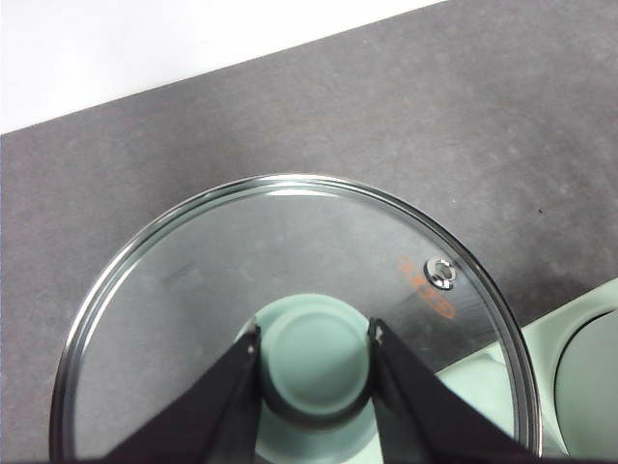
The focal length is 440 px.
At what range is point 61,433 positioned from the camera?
131 millimetres

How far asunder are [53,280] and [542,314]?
423 mm

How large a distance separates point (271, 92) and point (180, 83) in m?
0.098

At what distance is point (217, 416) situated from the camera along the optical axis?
78 millimetres

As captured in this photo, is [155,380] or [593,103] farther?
[593,103]

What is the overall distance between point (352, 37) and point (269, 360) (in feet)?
1.614

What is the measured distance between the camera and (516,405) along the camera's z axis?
14.8 centimetres

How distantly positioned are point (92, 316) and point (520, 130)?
0.461 m

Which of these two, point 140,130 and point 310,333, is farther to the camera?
point 140,130

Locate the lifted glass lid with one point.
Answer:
(290,319)

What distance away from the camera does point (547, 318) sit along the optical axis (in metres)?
0.331

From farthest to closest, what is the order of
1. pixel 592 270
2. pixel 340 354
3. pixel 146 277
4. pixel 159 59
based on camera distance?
pixel 159 59, pixel 592 270, pixel 146 277, pixel 340 354

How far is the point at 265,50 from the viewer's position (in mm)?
494

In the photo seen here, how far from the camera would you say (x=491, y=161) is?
0.454 meters

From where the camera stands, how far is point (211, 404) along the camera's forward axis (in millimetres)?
81

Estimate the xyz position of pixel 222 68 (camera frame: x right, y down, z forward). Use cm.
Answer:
(-10.3, -18.1, 48.5)

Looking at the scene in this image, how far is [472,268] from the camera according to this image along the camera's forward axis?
16.7cm

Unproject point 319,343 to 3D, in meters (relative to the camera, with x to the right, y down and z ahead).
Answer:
(0.001, 0.027, 0.108)
